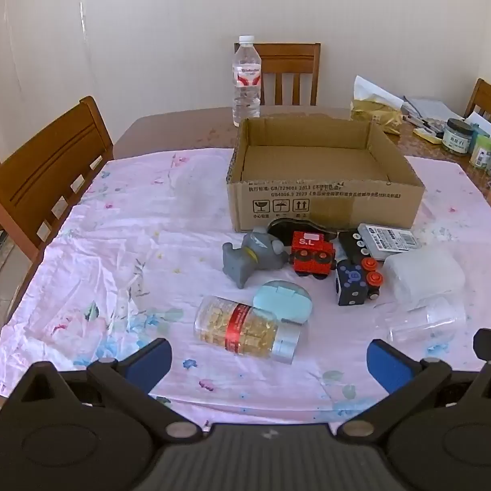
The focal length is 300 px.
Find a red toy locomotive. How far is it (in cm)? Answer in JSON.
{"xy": [312, 255], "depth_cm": 32.7}
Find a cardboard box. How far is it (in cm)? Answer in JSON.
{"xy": [368, 184], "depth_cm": 33.4}
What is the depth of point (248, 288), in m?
0.329
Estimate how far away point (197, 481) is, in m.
0.043
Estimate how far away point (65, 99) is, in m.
1.113
